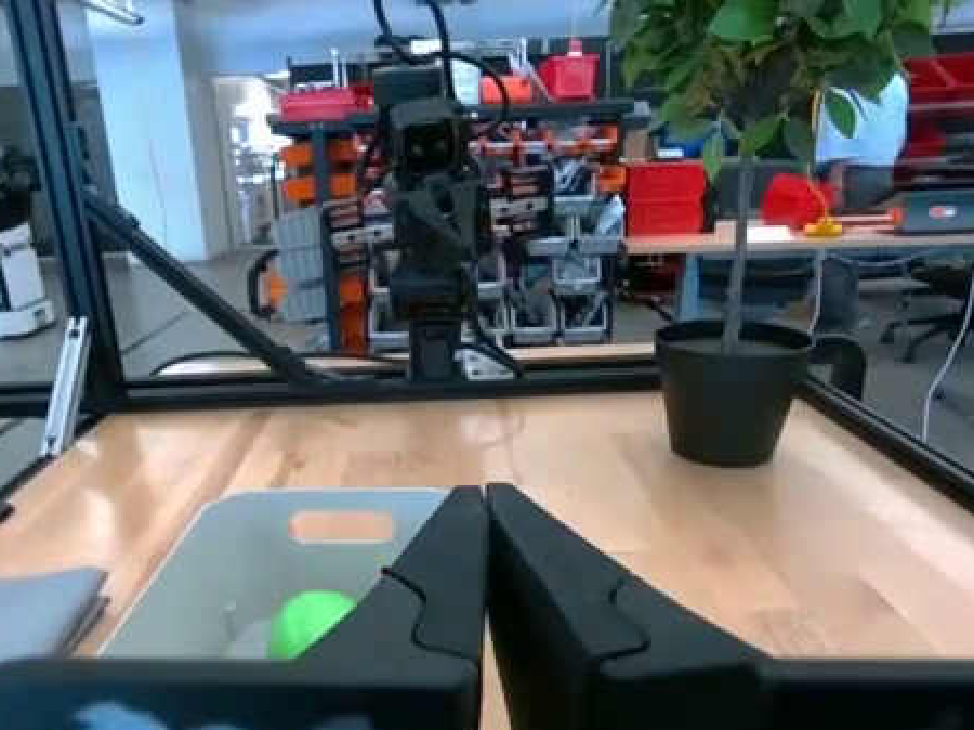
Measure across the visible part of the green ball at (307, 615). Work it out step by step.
True size ~ 4.2 cm
Edge pixels: (267, 651), (335, 592)
Apparent size = sqrt((335 - 267)**2 + (651 - 592)**2) = 90 px
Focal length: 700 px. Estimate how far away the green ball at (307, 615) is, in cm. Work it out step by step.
Depth = focal length * true size / apparent size = 700 * 4.2 / 90 = 32.7 cm
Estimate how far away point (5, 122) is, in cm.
435.0
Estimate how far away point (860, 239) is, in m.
2.178
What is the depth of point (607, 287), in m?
2.328
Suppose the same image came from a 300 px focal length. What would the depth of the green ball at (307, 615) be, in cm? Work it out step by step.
Depth = focal length * true size / apparent size = 300 * 4.2 / 90 = 14.0 cm
